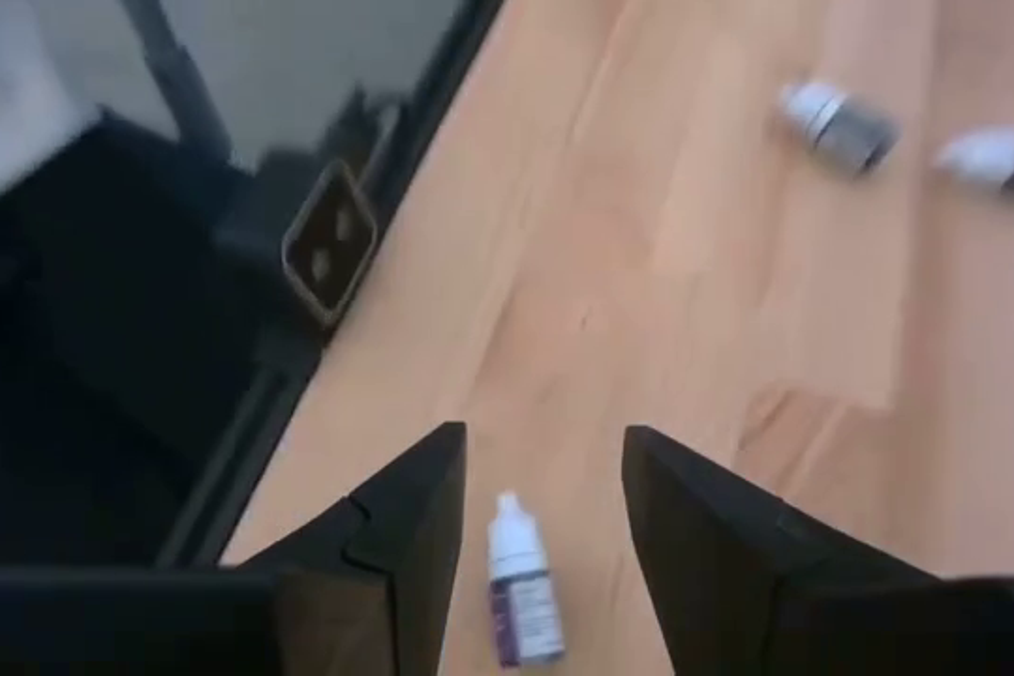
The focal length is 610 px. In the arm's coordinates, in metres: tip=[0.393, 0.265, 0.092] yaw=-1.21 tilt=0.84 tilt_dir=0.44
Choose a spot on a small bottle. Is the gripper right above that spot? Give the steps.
Small bottle: at (521, 592)
Where the gripper would land: (557, 537)
Offset right in the image: about -0.011 m
Offset up in the image: about -0.017 m
Image right, in the arm's axes = (cos(yaw), sin(yaw)) = (cos(-1.21), sin(-1.21)) = (0.353, -0.936)
Image up, in the arm's axes = (-sin(yaw), cos(yaw)) = (0.936, 0.353)
Move = offset right * image right + offset up * image up = -0.011 * (0.353, -0.936) + (-0.017) * (0.936, 0.353) = (-0.020, 0.004) m
New position = tip + move = (0.393, 0.265) + (-0.020, 0.004) = (0.373, 0.269) m
Distance to move = sqrt((-0.020)^2 + 0.004^2) = 0.02040 m
Lined up (within 0.02 m)? 0.02040 >= 0.02, so no
